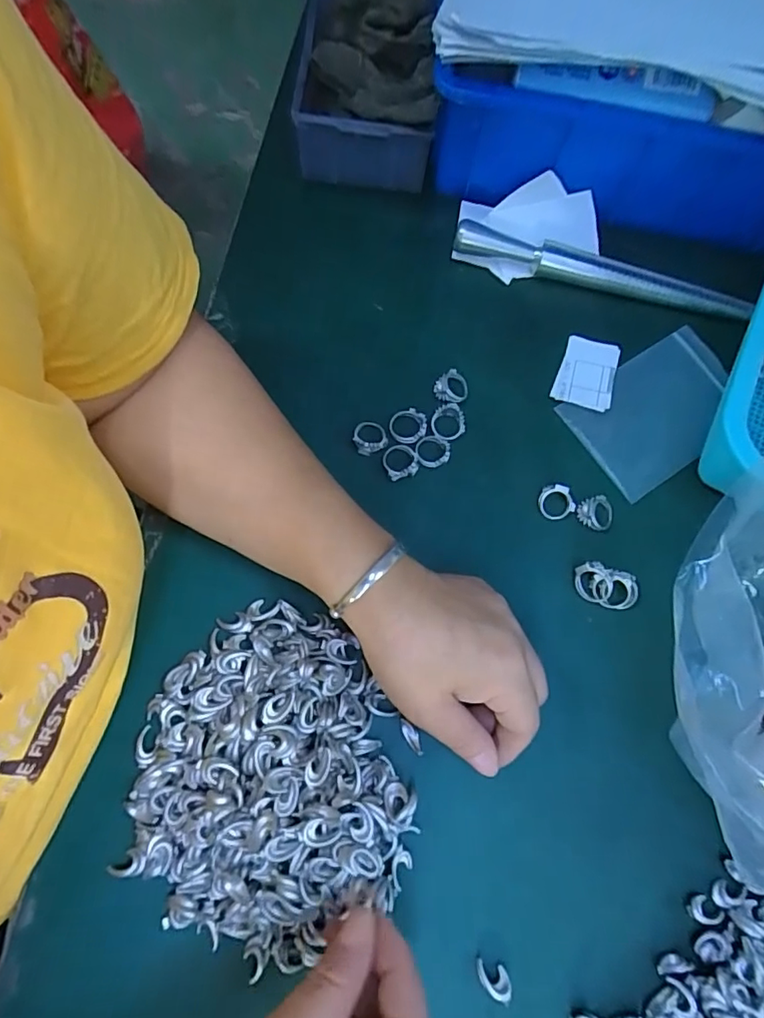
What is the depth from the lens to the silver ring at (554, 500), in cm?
33.1
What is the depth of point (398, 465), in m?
0.333
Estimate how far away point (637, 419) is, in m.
0.362
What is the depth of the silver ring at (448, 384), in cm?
35.1
